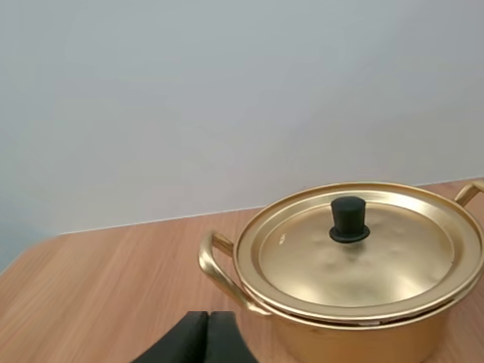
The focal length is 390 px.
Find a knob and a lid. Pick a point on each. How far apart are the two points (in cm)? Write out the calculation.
Knob: pixel (348, 220), depth ≈ 25.9 cm
Lid: pixel (394, 260), depth ≈ 24.4 cm
Difference in the image plane ≈ 3.6 cm
Depth difference = 25.9 - 24.4 = 1.5 cm
Straight-line distance = √(difference in the image plane² + depth difference²) = √(3.6² + 1.5²) = 3.9 cm
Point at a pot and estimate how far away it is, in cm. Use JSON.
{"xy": [365, 347], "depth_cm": 22.6}
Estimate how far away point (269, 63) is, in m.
0.414
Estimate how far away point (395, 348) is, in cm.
22.8
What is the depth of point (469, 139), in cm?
44.9
